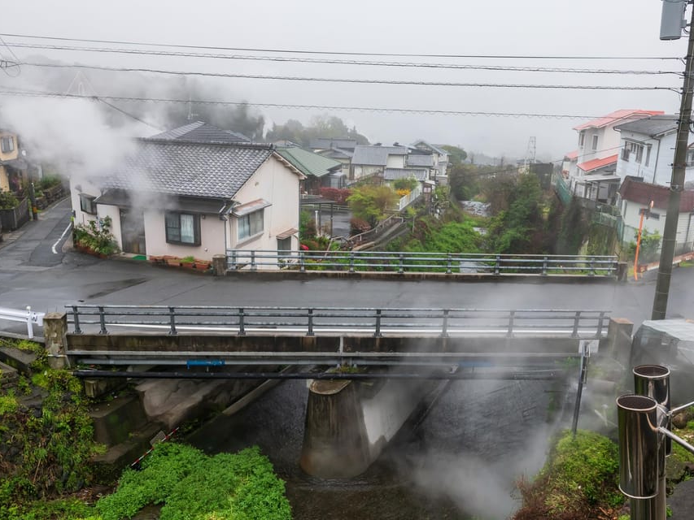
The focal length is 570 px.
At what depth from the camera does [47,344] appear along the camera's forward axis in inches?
532

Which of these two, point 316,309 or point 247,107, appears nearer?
point 316,309

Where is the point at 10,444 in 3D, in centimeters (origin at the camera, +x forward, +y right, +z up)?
(1233, -732, -402)

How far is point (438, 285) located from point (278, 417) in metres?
6.59

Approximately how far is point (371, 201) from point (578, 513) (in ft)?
112

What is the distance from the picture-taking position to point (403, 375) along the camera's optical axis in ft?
44.8

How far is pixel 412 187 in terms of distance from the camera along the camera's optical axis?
169 ft

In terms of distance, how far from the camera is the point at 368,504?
13734 mm

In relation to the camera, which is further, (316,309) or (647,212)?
(647,212)

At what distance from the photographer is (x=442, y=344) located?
1356 cm

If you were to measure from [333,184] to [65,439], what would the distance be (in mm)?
41957

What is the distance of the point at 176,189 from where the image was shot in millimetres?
21613

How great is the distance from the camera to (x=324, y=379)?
1406 cm

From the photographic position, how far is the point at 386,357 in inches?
533

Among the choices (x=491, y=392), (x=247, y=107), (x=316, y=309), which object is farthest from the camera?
(x=247, y=107)

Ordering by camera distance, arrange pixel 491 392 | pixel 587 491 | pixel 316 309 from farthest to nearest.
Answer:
pixel 491 392 → pixel 316 309 → pixel 587 491

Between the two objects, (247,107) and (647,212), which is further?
(247,107)

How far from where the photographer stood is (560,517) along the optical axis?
10.2 metres

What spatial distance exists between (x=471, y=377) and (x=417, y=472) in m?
3.27

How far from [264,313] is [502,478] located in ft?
24.7

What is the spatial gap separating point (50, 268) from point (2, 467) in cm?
1085

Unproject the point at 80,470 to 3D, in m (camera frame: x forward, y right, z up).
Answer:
(13.00, -6.09, -4.82)

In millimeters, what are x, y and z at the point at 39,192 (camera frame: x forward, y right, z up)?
(42296, -22923, 5004)
